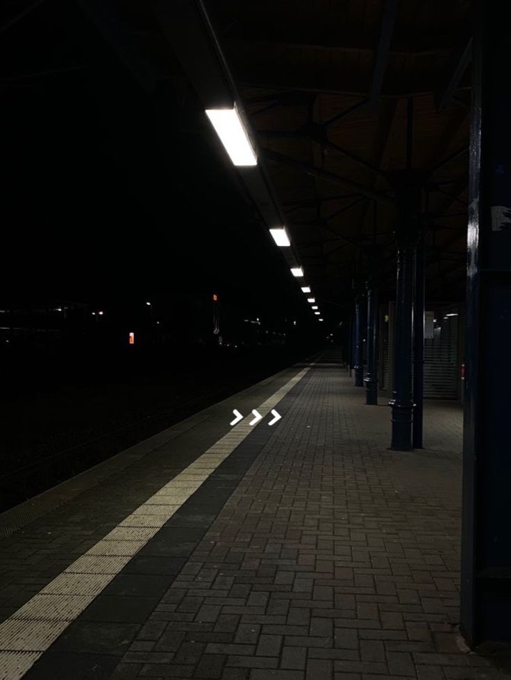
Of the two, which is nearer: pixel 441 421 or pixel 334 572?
pixel 334 572

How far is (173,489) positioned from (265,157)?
4394mm

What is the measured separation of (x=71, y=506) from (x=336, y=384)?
1853 centimetres

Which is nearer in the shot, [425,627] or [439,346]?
[425,627]

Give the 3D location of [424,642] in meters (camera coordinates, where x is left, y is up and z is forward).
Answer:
(-0.93, -1.67, 3.43)

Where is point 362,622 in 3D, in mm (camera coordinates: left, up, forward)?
(-625, -1661, 3643)

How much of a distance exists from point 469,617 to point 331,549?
5.39ft

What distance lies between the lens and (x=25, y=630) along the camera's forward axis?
139 inches

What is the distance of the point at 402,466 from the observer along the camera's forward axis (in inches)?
324

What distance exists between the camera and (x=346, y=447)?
380 inches

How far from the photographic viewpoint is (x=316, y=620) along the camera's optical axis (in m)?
3.66

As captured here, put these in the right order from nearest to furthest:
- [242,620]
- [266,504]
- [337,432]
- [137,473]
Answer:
[242,620] → [266,504] → [137,473] → [337,432]

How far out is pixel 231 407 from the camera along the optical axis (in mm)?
15539

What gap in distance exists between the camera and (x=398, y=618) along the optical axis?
3705 millimetres

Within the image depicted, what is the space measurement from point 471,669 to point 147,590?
2042 millimetres

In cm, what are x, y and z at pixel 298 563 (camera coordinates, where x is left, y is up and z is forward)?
(-32, -166, 459)

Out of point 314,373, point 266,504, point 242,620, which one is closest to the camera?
point 242,620

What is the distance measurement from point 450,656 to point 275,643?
929 mm

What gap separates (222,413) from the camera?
14.3 m

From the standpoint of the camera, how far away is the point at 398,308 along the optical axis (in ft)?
31.1

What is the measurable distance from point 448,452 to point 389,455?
38.6 inches

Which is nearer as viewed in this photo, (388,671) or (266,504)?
(388,671)

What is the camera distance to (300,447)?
379 inches
